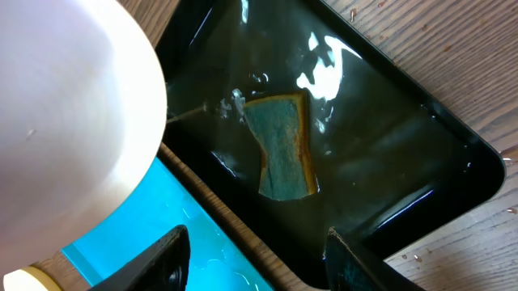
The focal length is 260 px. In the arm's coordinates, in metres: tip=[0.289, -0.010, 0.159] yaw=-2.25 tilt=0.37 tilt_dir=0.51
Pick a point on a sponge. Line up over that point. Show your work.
Sponge: pixel (282, 145)
Going straight down, the gripper lands at: (317, 134)
Error right in the picture ≈ -0.027 m
Error up in the picture ≈ -0.009 m
Picture right, in the arm's axes = (cos(yaw), sin(yaw)) = (cos(-2.25), sin(-2.25)) = (-0.628, -0.778)
Picture up, in the arm's axes = (-sin(yaw), cos(yaw)) = (0.778, -0.628)
Move = error right × picture right + error up × picture up = -0.027 × (-0.628, -0.778) + (-0.009) × (0.778, -0.628) = (0.010, 0.027) m
Target = tip + move = (0.289, -0.010) + (0.010, 0.027) = (0.299, 0.017) m
Length of the move = √(0.010² + 0.027²) = 0.029 m
Lined up before moving (within 0.02 m)? 0.029 ≥ 0.02, so no
